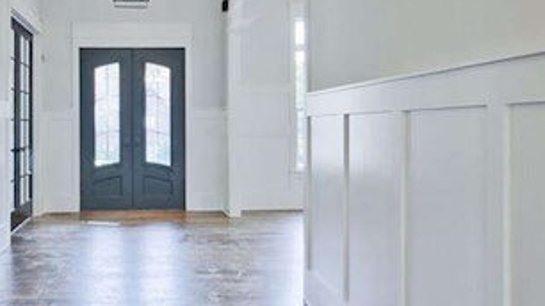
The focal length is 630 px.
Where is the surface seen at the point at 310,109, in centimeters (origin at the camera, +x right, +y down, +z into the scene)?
(21, -26, 378)

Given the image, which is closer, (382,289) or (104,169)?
(382,289)

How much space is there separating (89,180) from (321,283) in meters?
4.89

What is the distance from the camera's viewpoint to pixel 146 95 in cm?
778

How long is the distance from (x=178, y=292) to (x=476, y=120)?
8.17ft

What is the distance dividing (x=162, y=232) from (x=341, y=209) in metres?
3.35

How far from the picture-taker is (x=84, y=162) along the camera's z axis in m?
7.67

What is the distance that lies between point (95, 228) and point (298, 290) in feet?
9.67

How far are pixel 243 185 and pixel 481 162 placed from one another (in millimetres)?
6008

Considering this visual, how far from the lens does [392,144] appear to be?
102 inches

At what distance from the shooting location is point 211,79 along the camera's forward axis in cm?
787

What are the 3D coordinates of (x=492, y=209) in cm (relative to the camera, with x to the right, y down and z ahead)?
(59, 15, 187)

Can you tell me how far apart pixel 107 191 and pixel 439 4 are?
621 cm

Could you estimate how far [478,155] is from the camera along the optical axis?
6.44 ft

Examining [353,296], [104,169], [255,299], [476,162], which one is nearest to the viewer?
[476,162]

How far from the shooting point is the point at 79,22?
7.47 m

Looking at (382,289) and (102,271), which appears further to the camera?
(102,271)

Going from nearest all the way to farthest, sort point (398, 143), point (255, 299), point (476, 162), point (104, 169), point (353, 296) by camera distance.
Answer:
point (476, 162) < point (398, 143) < point (353, 296) < point (255, 299) < point (104, 169)

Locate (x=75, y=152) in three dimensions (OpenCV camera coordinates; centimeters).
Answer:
(-245, 0, 756)

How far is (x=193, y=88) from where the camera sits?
25.6ft

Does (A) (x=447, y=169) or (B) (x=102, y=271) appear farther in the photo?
(B) (x=102, y=271)

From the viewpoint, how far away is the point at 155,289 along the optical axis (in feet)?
13.1

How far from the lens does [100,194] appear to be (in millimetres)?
7746
